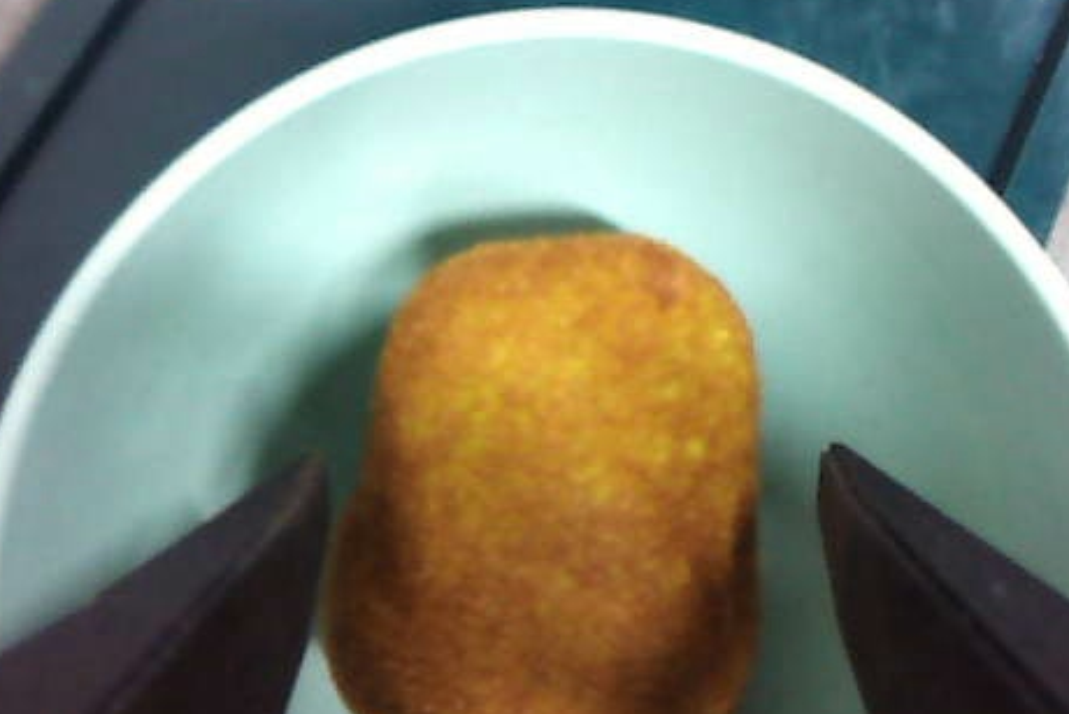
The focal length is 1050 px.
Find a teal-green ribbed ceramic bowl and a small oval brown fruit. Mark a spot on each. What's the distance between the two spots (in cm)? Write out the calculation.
Teal-green ribbed ceramic bowl: pixel (930, 275), depth: about 12.7 cm
Small oval brown fruit: pixel (547, 505), depth: about 11.5 cm
Gap across the image: about 5.2 cm
Depth gap = 12.7 - 11.5 = 1.2 cm
Straight-line distance = sqrt(gap across the image^2 + depth gap^2) = sqrt(5.2^2 + 1.2^2) = 5.3 cm
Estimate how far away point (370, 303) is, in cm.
15.7
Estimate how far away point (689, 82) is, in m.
0.129
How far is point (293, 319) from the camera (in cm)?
14.8
